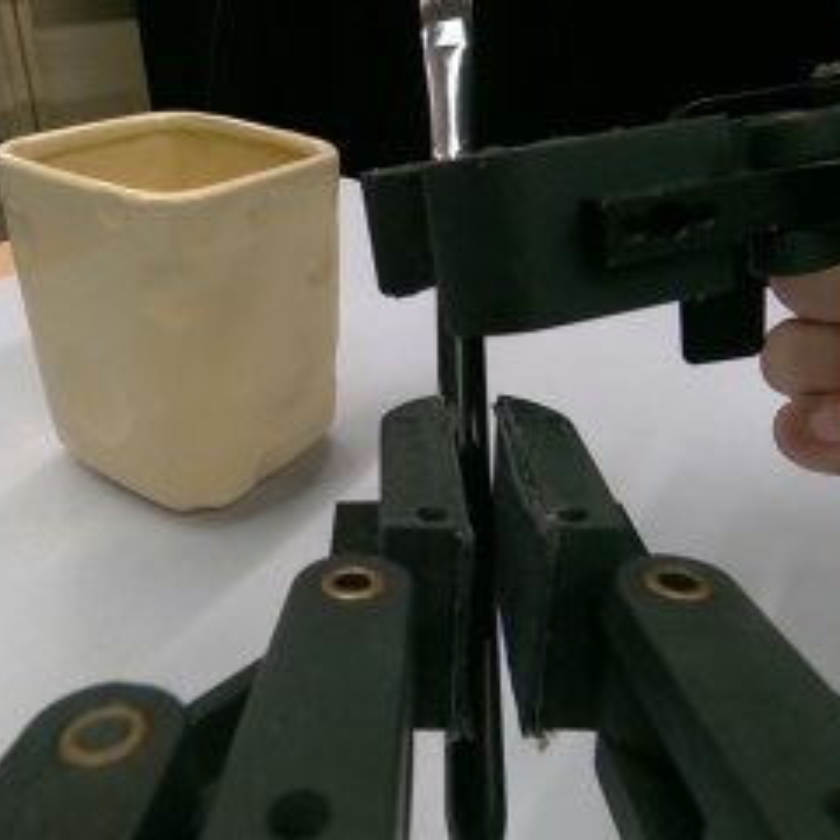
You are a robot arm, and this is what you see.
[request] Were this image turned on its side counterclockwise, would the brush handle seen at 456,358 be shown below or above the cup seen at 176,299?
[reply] Above
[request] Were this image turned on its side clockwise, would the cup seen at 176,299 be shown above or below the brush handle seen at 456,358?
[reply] Above
